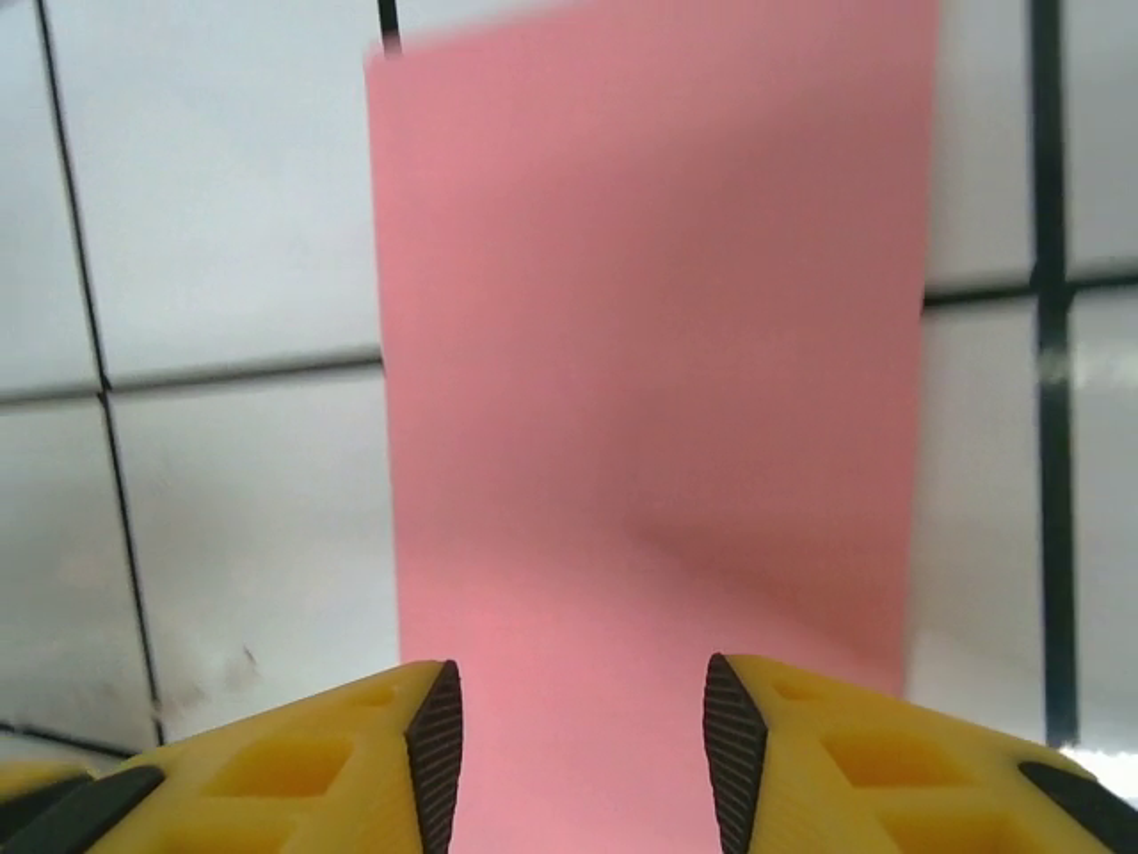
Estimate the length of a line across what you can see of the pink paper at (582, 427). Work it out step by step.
True span: about 9.3 cm
Endpoints: (390, 427), (914, 427)
Apparent span = 914 - 390 = 524 px
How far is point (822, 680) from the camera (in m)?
0.079
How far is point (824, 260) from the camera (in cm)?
10.2
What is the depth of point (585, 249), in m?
0.117
